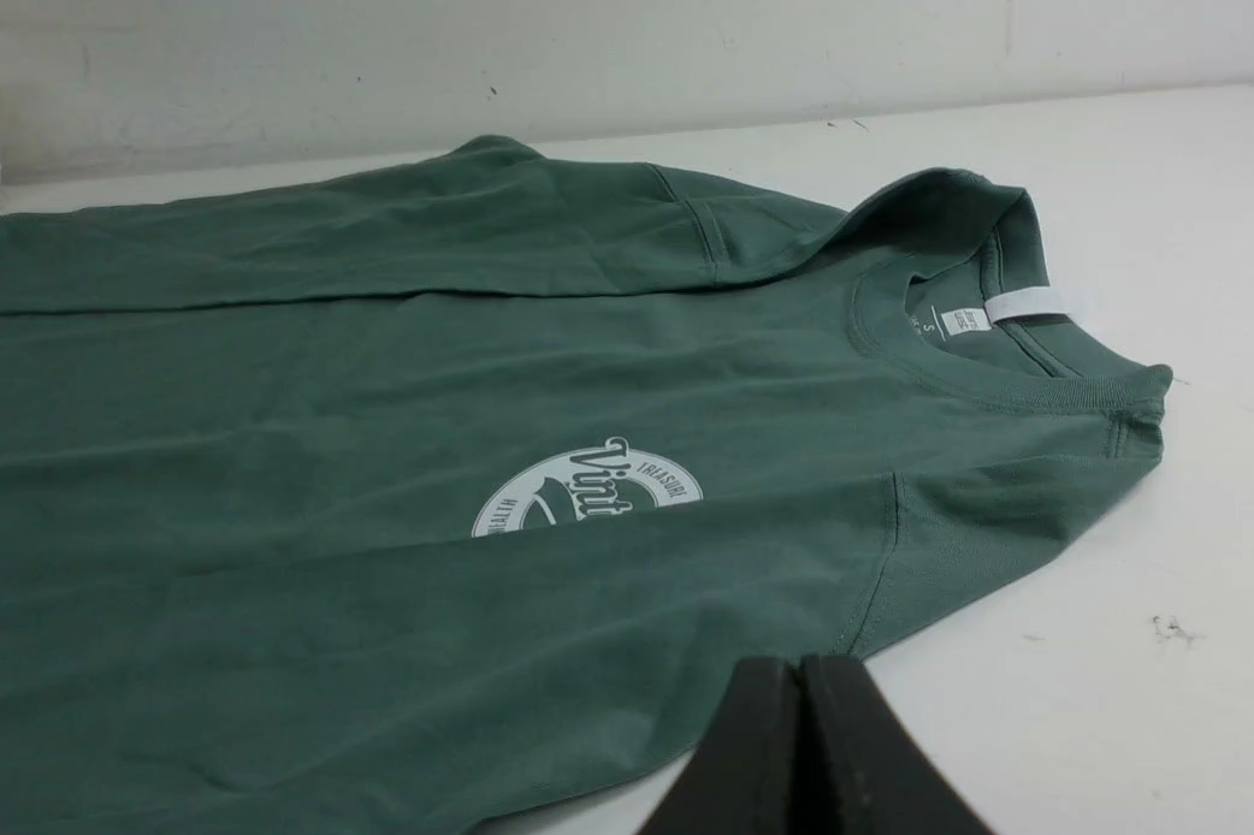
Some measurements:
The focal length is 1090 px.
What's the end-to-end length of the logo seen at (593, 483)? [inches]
2.9 inches
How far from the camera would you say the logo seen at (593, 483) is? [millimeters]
427 millimeters
